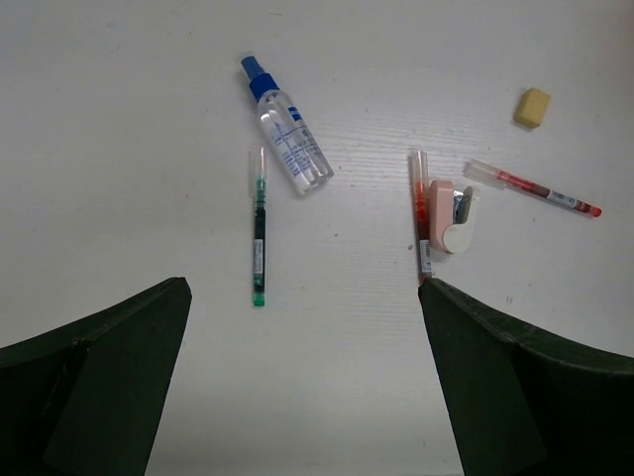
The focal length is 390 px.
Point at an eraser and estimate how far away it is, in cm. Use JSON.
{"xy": [532, 107], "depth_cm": 36.8}
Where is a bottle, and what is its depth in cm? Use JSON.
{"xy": [290, 144], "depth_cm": 32.8}
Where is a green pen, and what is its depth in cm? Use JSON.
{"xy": [259, 233], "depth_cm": 33.7}
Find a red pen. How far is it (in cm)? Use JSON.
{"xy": [421, 213], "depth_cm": 35.4}
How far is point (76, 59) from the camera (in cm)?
33.6
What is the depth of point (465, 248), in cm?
33.6
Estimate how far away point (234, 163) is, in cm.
34.4
